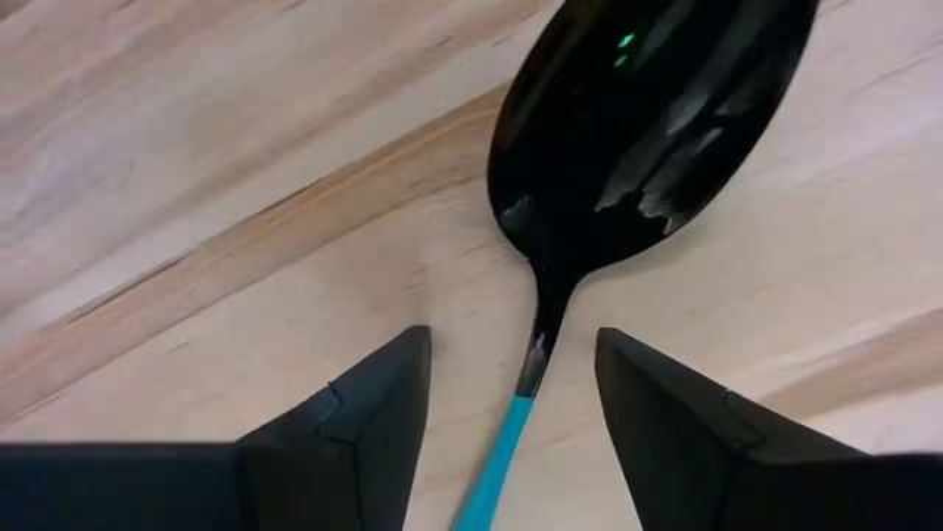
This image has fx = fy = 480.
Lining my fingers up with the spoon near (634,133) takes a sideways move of 17 mm to the right.
